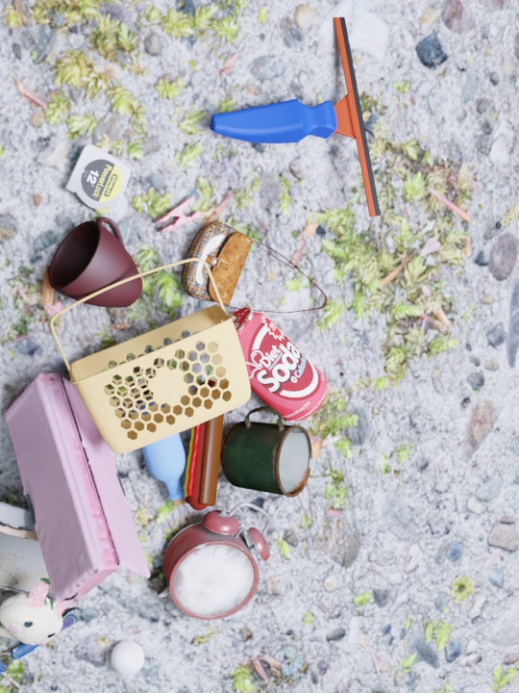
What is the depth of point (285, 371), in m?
1.022
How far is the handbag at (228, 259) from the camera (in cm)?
106.4
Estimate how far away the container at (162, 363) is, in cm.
95.3
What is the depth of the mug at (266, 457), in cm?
105.0
